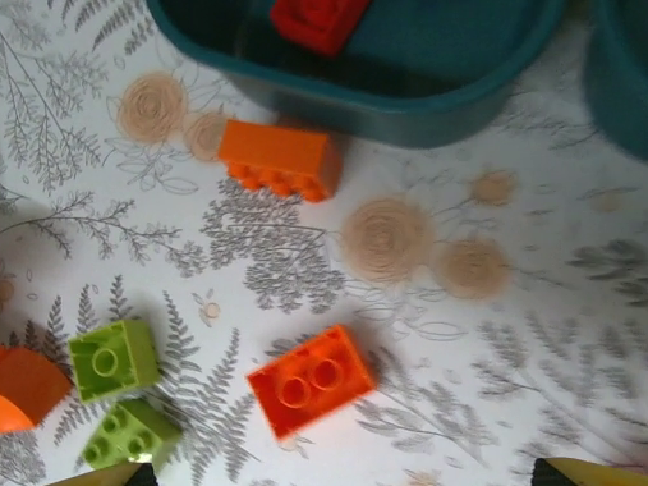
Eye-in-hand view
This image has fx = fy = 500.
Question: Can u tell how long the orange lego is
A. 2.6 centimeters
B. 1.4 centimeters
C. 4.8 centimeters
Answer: C

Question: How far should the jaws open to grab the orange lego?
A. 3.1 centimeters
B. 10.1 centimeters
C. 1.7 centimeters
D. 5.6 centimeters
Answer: A

